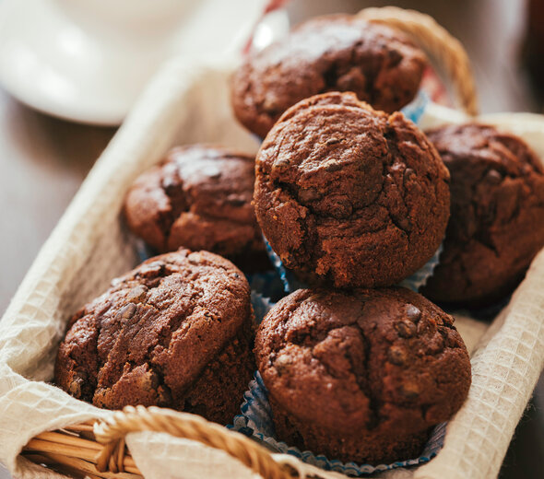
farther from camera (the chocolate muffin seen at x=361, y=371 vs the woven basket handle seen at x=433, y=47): the woven basket handle
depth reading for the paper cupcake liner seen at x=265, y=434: 26.8 cm
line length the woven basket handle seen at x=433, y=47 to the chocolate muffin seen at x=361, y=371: 17.7 cm
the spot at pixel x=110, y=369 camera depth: 26.8 cm
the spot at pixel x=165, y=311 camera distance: 27.1 cm
